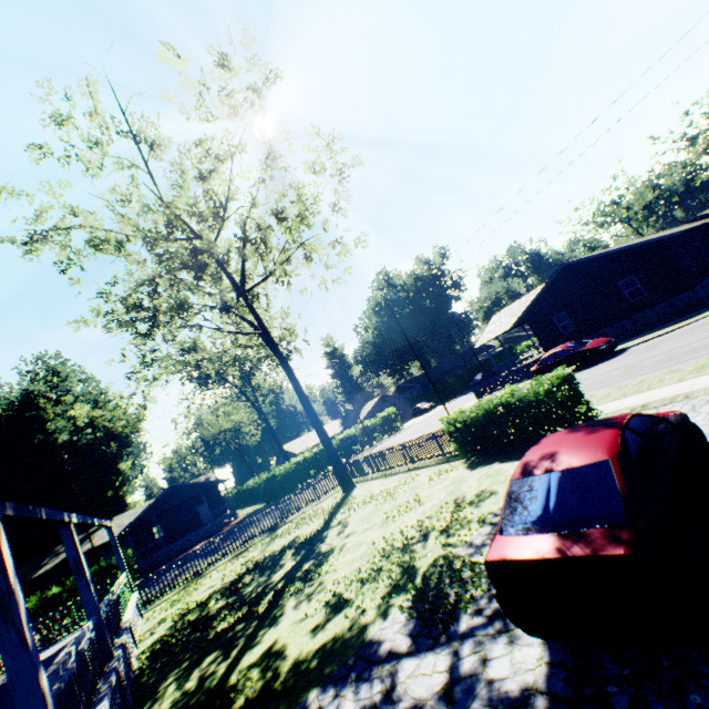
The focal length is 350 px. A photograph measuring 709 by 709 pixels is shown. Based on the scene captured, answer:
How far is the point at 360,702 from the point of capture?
4.55 meters

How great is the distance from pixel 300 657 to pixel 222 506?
38836 mm

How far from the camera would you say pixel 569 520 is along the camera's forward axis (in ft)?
12.2

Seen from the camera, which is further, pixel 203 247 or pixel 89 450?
pixel 89 450

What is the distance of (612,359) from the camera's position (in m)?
19.1

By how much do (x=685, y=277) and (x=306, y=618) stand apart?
2763cm

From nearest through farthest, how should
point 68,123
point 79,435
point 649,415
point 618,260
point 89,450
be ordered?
point 649,415 < point 68,123 < point 618,260 < point 79,435 < point 89,450

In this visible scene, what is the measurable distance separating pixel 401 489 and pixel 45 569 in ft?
135

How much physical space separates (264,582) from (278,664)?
5.84 meters

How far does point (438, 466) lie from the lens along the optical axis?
15188 millimetres

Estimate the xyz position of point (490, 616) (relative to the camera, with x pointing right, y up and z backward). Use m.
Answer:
(1.87, -3.61, -4.89)

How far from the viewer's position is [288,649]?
675 cm

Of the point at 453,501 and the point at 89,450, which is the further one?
the point at 89,450

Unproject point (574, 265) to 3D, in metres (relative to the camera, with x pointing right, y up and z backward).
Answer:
(16.28, 6.60, -26.25)

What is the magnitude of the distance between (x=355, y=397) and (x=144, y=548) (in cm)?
4619

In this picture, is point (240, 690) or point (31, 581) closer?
point (240, 690)

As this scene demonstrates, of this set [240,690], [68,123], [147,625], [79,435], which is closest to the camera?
[240,690]

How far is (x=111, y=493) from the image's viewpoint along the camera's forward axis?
5584 cm

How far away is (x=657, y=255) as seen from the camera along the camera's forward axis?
73.7ft

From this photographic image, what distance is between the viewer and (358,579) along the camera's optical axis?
8094 mm

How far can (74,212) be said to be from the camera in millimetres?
17438

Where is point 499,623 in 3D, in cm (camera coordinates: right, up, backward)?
(191, -355, -469)

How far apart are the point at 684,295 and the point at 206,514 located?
50.2 metres
